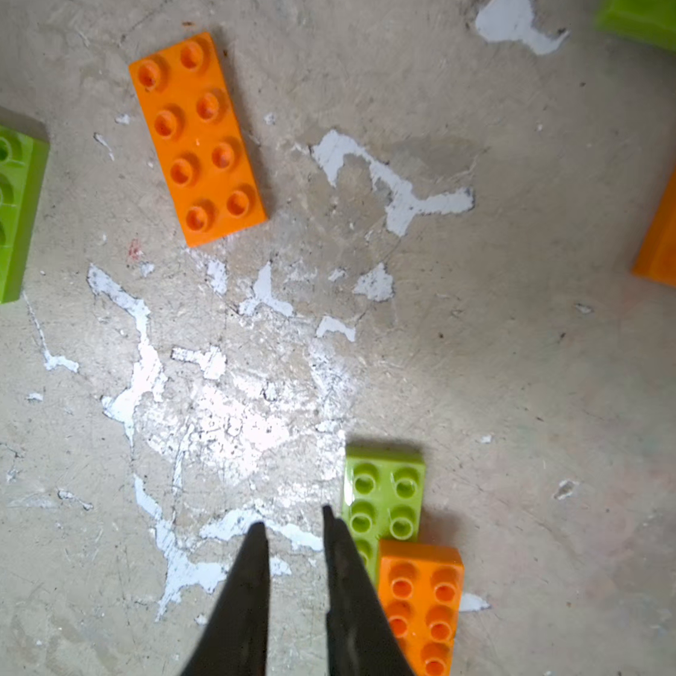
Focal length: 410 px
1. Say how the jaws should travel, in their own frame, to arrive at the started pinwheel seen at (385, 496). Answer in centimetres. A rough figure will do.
right 4 cm, then down 5 cm, then forward 5 cm
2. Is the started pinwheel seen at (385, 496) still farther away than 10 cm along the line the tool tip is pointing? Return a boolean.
false
